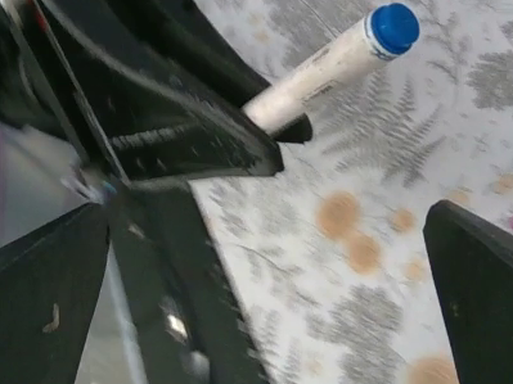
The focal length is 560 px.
1. Quick check: width of the round white marker barrel?
14 mm
2. Along the viewing direction, how far away is the round white marker barrel?
156 mm
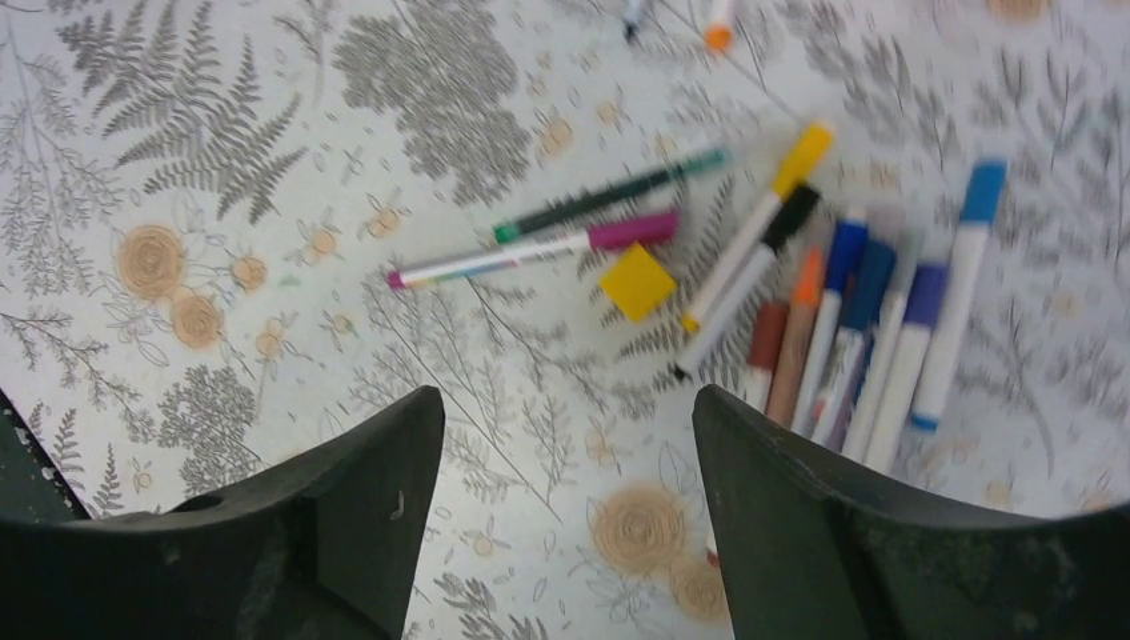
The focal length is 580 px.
3. Quick check: width of the yellow cube?
25 mm
4. Along the viewing direction, how far away is the orange cap at (810, 280)?
258 mm
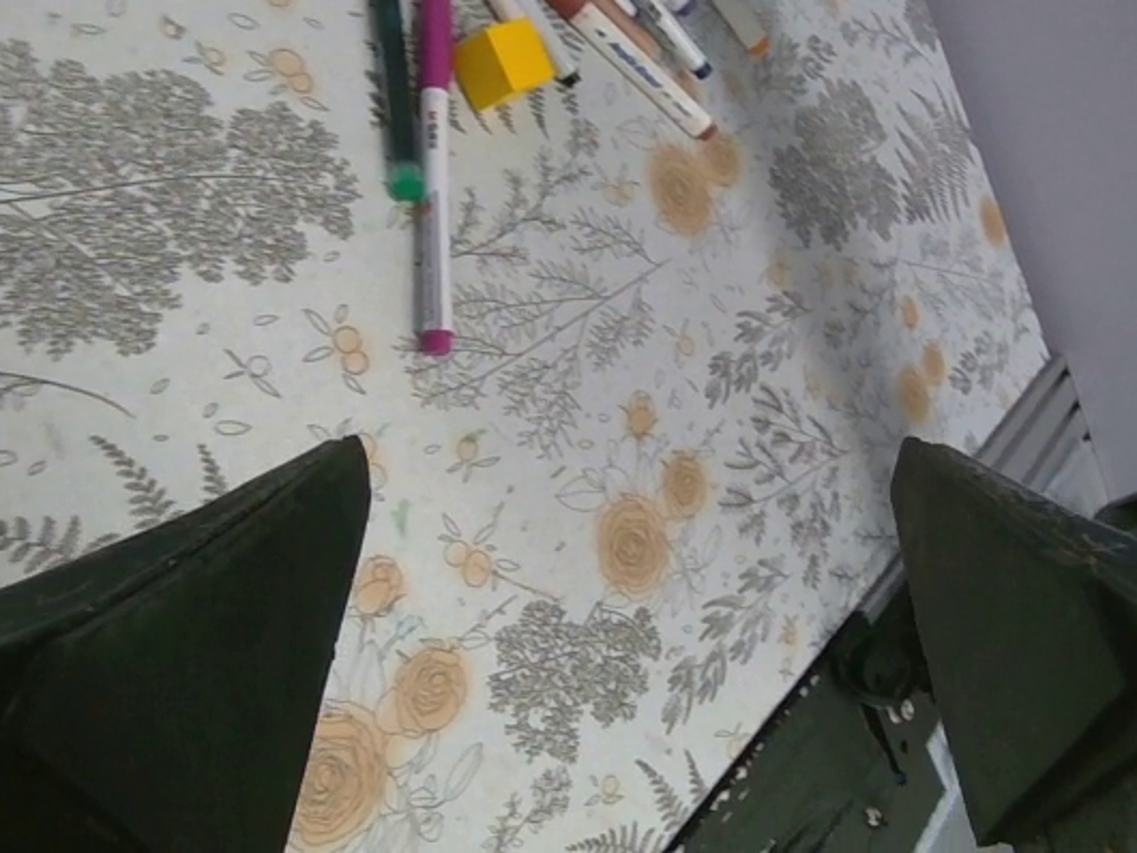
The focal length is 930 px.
5. Along the viewing direction, how far away is the magenta cap at (436, 1)?
348 mm
